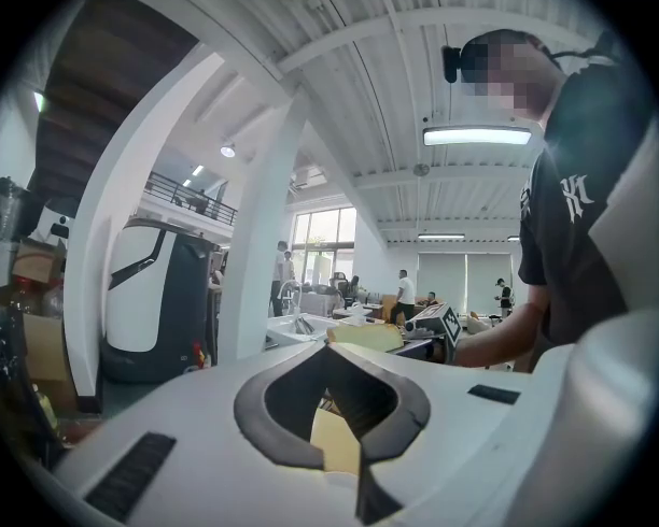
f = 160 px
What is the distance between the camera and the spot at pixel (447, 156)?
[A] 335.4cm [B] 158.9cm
[B] 158.9cm
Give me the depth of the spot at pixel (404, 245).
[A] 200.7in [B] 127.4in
[A] 200.7in
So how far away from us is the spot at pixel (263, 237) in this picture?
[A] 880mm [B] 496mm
[A] 880mm
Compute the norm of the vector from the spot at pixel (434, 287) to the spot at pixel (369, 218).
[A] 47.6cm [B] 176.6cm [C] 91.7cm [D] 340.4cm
[D] 340.4cm
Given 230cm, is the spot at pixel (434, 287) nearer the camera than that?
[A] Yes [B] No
[B] No
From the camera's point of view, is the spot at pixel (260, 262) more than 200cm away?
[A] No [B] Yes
[A] No
